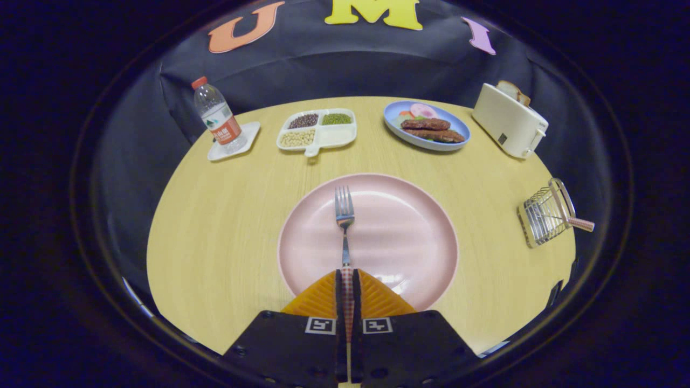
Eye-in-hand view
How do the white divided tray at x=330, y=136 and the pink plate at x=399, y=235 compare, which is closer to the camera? pink plate
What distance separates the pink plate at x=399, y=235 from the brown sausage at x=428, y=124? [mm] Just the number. 258
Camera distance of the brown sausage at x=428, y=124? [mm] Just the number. 292
